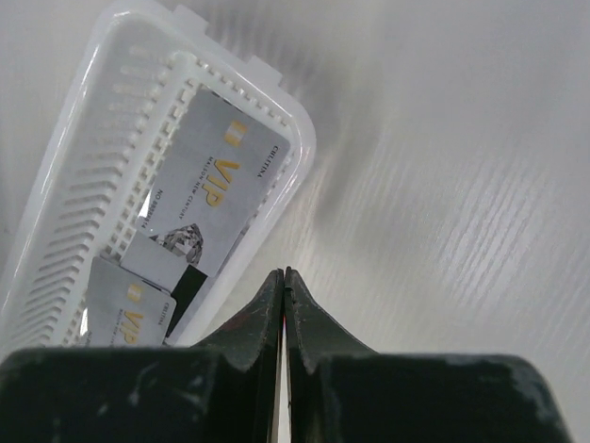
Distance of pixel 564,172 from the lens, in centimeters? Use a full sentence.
Along the camera's viewing axis, pixel 564,172 is 15.8 centimeters out.
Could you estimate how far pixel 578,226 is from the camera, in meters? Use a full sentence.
Along the camera's viewing axis, pixel 578,226 is 0.162 meters out.
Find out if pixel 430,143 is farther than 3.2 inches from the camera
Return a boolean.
true
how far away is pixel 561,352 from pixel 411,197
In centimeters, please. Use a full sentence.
Between pixel 411,197 and pixel 561,352, the distance is 10.6 centimeters.
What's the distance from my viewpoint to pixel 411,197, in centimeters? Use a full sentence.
The estimated depth of pixel 411,197 from the camera is 17.6 centimeters.
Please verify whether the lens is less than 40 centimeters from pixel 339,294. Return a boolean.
true
